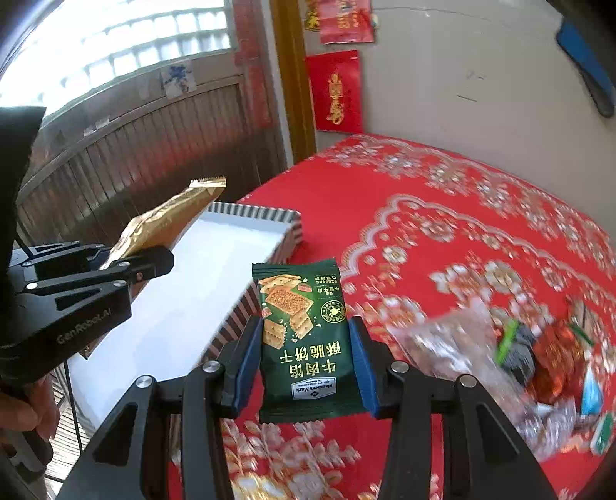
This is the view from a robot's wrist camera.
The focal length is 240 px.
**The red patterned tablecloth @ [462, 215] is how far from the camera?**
11.5 inches

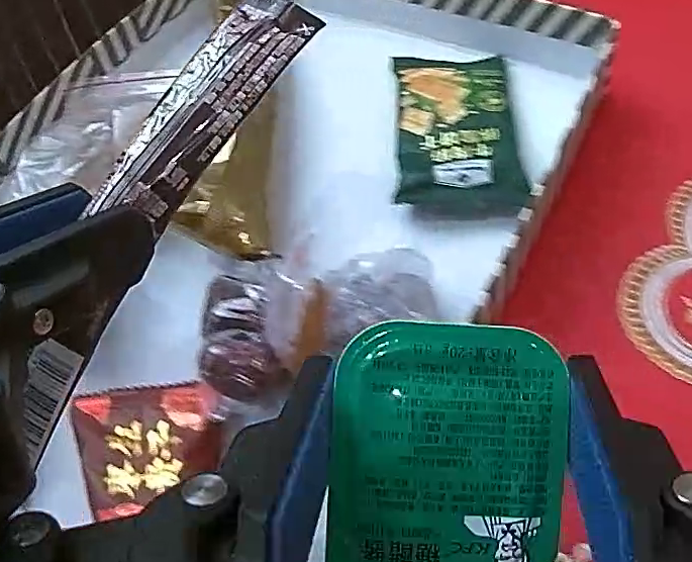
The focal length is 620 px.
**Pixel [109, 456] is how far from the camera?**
7.0 inches

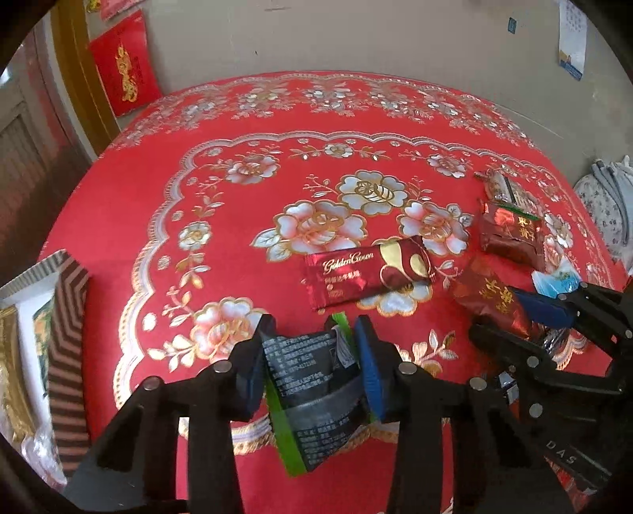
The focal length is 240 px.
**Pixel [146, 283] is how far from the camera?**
5.6 inches

